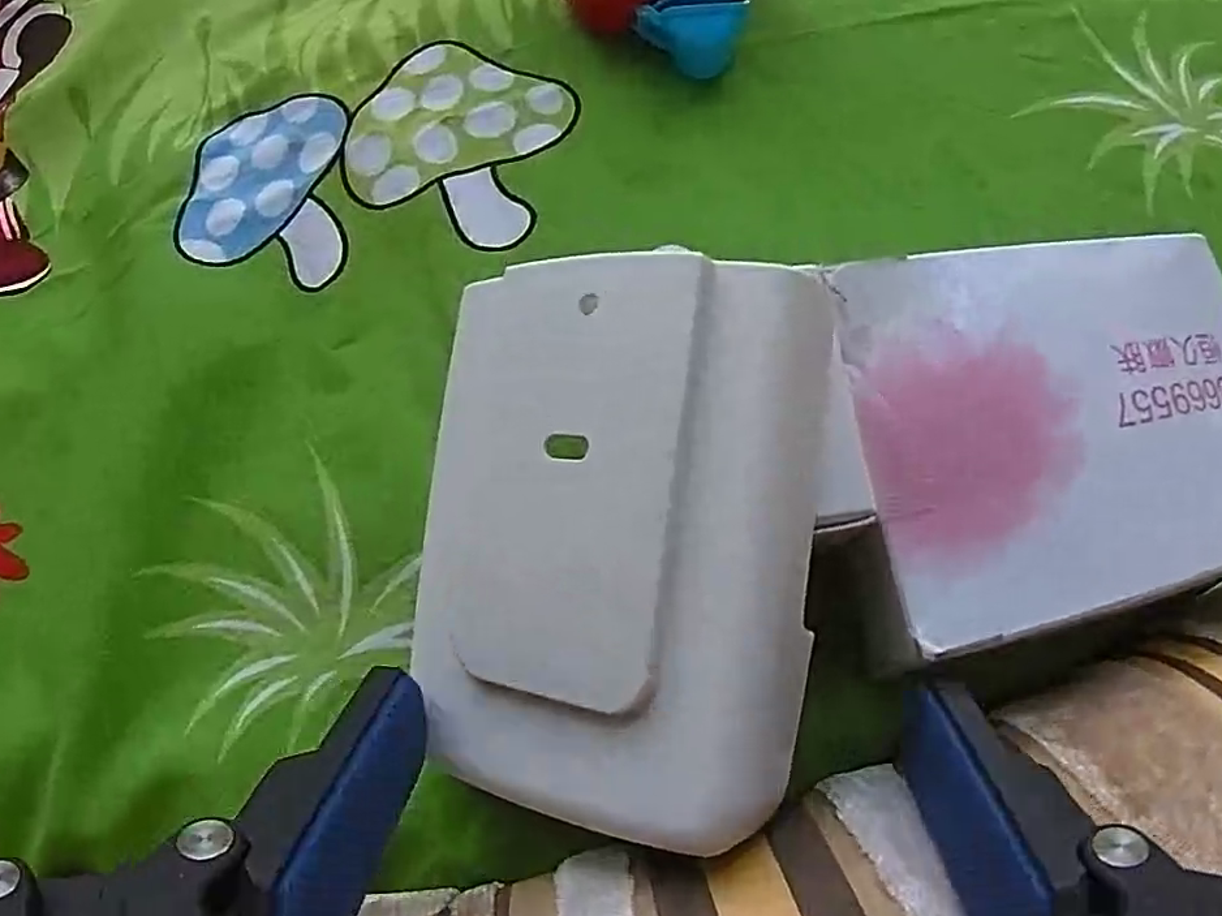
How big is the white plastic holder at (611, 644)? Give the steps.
Actual size ≈ 8.1 cm
Opposite edges: (590, 829), (656, 253)
Apparent size = √((656 - 590)² + (829 - 253)²) = 580 px
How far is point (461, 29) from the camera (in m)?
0.186
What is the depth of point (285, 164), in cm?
17.1
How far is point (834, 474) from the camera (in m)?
0.111
